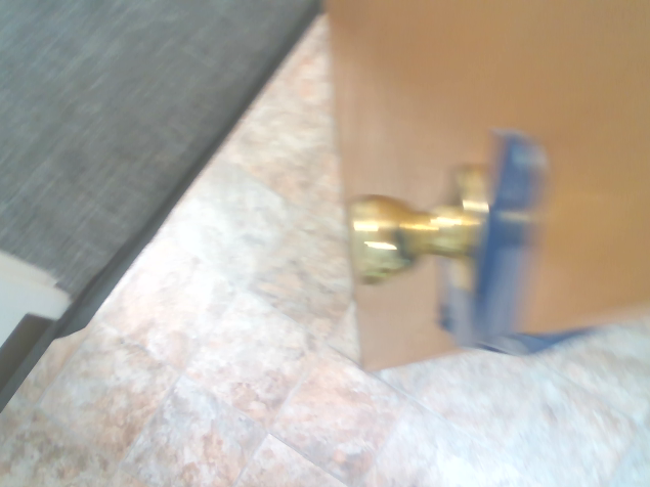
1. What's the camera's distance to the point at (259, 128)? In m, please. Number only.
1.248
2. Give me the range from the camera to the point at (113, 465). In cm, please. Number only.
112.3
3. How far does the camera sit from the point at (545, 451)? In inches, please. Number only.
47.0
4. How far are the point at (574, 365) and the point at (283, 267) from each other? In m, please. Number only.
0.607
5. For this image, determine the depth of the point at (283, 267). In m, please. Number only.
1.202
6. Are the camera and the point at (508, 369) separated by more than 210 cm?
nope
